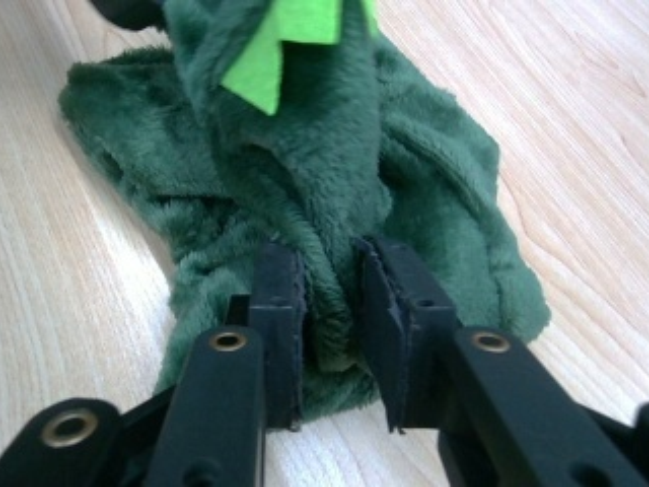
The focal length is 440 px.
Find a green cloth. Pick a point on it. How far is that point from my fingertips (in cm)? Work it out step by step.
Where the fingertips would meet: at (328, 268), depth ≈ 11.2 cm
Green cloth: at (368, 161), depth ≈ 9.6 cm
Ahead = object depth - fingertip depth = 9.6 - 11.2 = -1.6 cm
Right of the fingertips ≈ 0.7 cm
Down from the fingertips ≈ -2.4 cm
Total distance = sqrt(ahead^2 + right^2 + down^2) = sqrt((-1.6)^2 + 0.7^2 + (-2.4)^2) = 3.0 cm
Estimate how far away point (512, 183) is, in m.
0.211
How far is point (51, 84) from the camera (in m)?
0.180
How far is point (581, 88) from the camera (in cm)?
26.3
